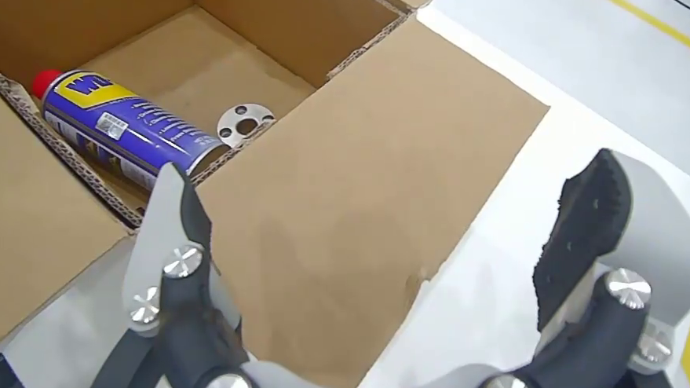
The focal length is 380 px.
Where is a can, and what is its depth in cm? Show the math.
Pixel: (116, 126)
Edges: (103, 163), (140, 95)
Size in pixels = √((140 - 103)² + (163 - 95)²) = 77 px
Actual size ≈ 6.3 cm
Depth = focal length · actual size / size in pixels = 380 · 6.3 / 77 = 31.1 cm
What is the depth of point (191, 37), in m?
0.440
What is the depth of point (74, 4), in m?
0.353
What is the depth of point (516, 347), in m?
0.321
